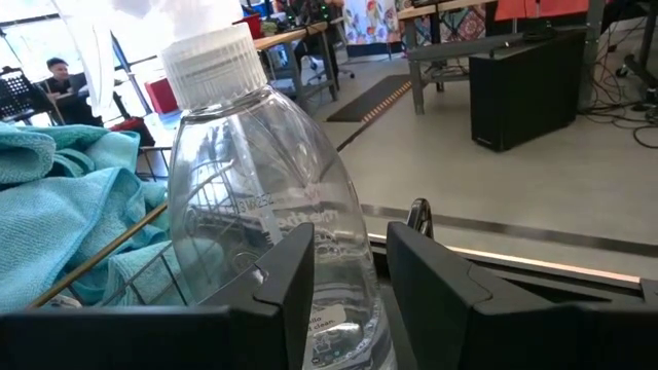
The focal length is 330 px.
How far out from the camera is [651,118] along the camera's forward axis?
2.026 metres

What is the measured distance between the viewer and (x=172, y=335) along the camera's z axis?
0.035 m

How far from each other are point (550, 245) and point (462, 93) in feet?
6.916

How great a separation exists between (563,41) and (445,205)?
1.170 meters

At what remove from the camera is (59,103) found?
10.474 feet

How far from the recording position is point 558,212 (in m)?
1.542

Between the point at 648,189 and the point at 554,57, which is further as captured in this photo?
the point at 554,57

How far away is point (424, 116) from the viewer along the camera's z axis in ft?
9.444

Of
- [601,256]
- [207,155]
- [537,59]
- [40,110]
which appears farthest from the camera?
[40,110]

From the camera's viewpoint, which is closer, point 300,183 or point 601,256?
point 300,183

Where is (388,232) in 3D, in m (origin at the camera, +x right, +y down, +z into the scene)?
(0.019, 0.015, 0.104)

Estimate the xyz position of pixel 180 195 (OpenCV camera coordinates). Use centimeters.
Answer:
(-6.1, 0.5, 13.9)

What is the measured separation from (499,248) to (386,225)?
0.540 metres

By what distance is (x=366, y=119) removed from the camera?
10.283ft

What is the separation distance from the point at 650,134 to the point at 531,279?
7.842ft

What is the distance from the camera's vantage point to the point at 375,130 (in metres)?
2.863

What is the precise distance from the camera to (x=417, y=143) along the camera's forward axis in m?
2.470
